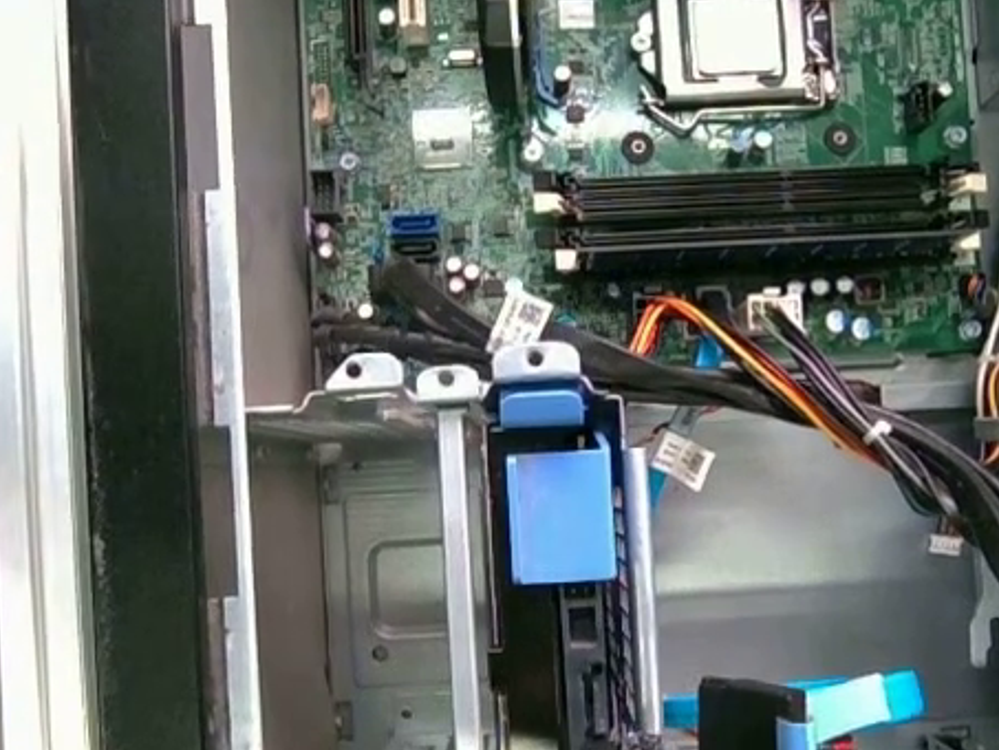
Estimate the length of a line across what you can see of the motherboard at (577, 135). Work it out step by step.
Real size ≈ 24.2 cm
Opposite edges: (309, 135), (971, 135)
Size in the image = 971 - 309 = 662 px
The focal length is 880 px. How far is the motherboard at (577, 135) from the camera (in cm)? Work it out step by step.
Distance = focal length * real size / size in the image = 880 * 24.2 / 662 = 32.2 cm
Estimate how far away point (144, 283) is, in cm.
15.6
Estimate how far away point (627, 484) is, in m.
0.18
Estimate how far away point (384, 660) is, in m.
0.32
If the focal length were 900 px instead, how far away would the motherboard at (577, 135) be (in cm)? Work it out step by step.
Distance = focal length * real size / size in the image = 900 * 24.2 / 662 = 32.9 cm
